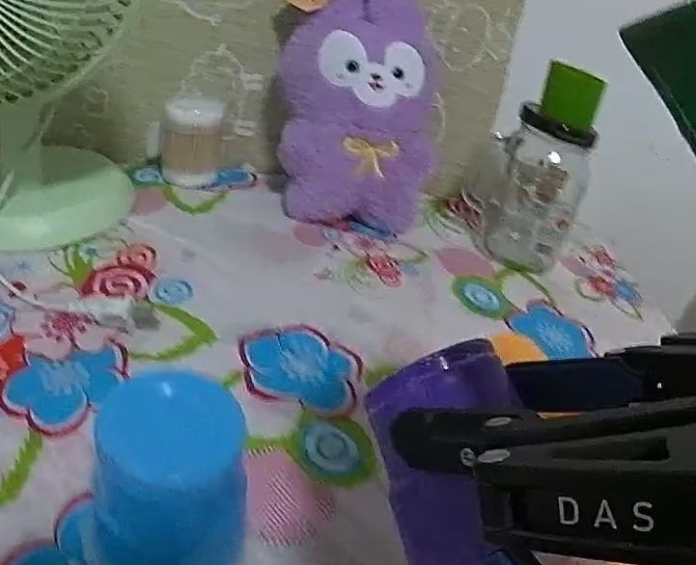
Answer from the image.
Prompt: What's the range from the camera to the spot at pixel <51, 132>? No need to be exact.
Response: Maybe 51 centimeters.

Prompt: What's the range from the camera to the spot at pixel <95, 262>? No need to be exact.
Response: Maybe 40 centimeters.

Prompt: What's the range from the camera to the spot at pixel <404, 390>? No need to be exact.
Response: Maybe 20 centimeters.

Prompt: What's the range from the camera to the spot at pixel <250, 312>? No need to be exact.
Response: Maybe 39 centimeters.

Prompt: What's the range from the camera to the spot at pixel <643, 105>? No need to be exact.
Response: Maybe 63 centimeters.

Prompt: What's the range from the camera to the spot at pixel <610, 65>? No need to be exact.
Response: Maybe 60 centimeters.

